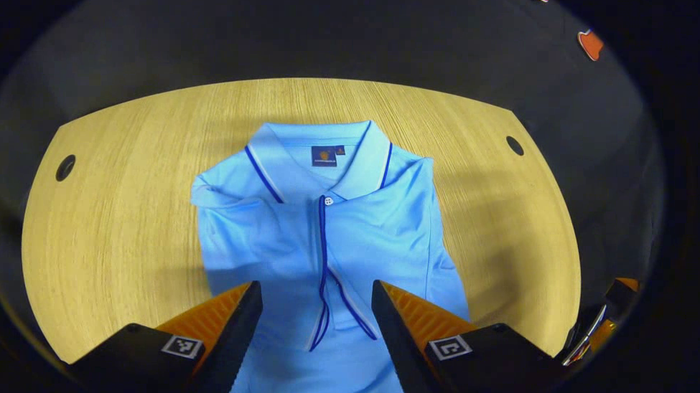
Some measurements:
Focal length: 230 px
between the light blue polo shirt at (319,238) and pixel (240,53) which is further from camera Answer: Pixel (240,53)
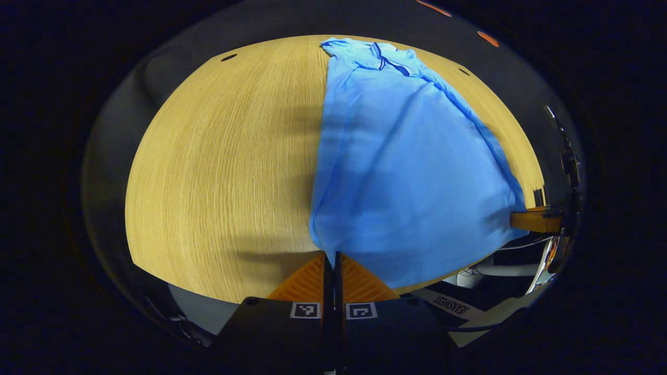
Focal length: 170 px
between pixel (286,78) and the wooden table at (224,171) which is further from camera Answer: Pixel (286,78)
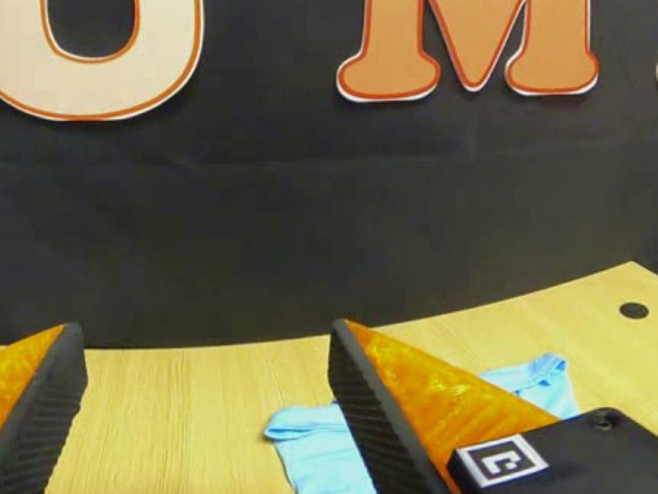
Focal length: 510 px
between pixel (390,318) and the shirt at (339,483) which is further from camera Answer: Pixel (390,318)
